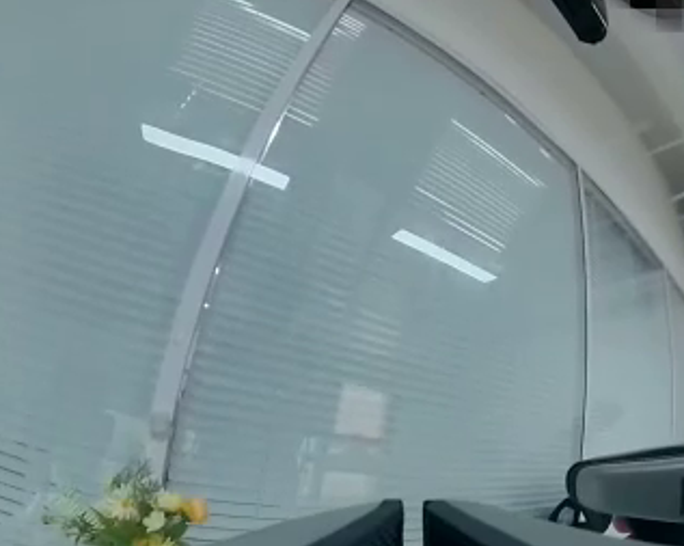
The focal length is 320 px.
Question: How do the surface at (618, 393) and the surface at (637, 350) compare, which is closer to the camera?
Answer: surface at (618, 393)

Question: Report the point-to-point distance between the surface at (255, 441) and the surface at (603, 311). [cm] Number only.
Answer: 124

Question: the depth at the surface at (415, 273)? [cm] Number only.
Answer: 70

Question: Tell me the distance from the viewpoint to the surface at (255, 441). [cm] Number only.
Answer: 48

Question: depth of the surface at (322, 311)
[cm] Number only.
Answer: 60

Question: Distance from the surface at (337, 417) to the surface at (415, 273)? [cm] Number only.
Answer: 35

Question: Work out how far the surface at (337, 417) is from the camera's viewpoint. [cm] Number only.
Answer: 54

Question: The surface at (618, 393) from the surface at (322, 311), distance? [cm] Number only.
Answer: 117

